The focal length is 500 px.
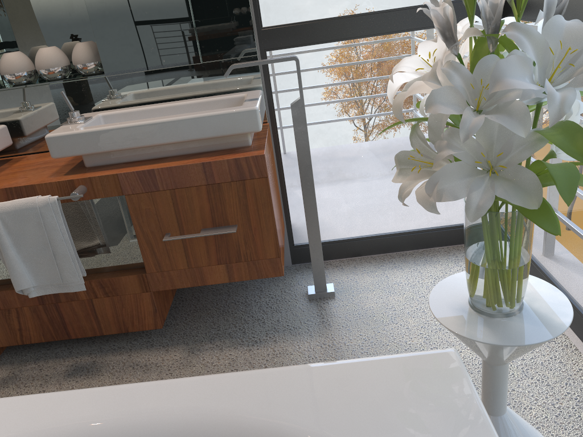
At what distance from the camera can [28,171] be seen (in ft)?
6.26

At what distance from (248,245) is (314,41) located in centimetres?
86

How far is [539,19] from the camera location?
94cm

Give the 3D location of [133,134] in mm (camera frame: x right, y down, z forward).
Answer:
(-544, -274, 1738)

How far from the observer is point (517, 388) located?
5.06ft

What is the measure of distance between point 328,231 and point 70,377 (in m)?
4.99

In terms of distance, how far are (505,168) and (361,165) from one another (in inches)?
266

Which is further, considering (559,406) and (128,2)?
(128,2)

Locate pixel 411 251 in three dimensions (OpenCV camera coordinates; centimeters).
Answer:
(57, 18, 240)

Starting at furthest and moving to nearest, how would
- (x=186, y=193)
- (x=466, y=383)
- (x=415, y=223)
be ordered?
(x=415, y=223), (x=186, y=193), (x=466, y=383)

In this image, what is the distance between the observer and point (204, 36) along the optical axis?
2.00m

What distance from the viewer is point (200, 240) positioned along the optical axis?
1.84m

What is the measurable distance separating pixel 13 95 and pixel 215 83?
0.84 meters

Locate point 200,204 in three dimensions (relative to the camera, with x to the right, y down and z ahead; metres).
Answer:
(-0.32, -0.03, 1.78)

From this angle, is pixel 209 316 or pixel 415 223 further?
pixel 415 223

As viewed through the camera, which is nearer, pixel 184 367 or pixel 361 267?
pixel 184 367

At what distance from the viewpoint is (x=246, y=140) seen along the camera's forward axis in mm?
1800

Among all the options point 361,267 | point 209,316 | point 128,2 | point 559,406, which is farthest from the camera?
point 361,267

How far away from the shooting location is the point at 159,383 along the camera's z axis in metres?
1.02

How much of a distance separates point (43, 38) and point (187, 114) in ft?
3.10

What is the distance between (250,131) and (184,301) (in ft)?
3.01

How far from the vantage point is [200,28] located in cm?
198

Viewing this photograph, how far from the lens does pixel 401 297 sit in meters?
2.06
